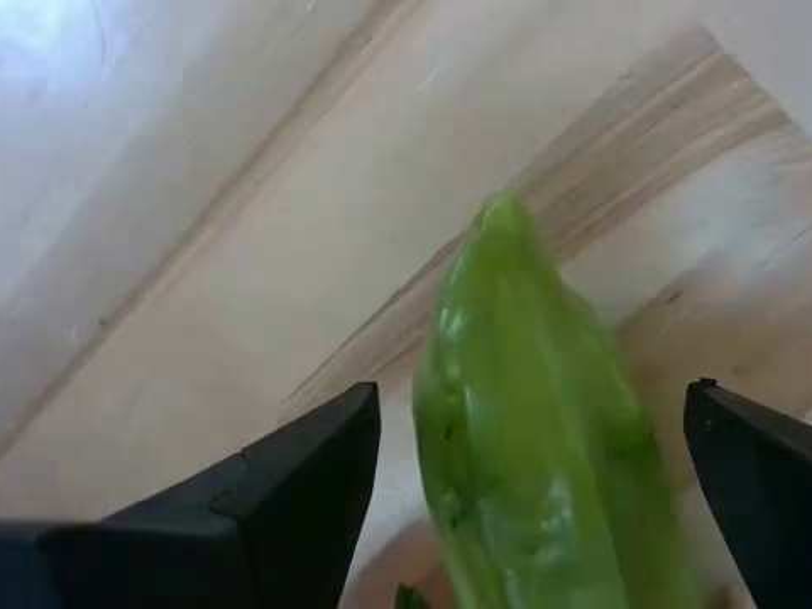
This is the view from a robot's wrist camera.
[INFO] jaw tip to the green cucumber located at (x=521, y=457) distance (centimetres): 2
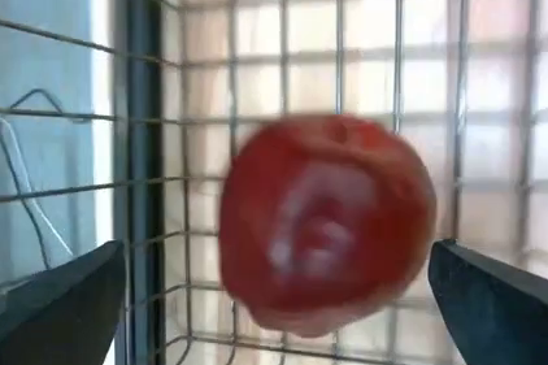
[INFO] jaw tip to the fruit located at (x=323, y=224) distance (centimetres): 3
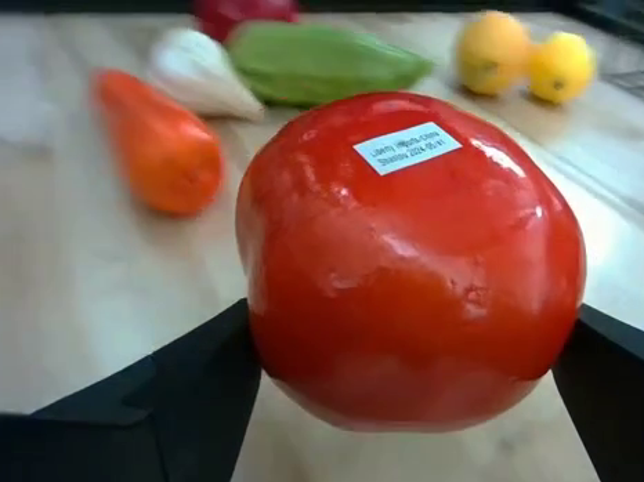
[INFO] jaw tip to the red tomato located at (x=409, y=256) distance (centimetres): 4
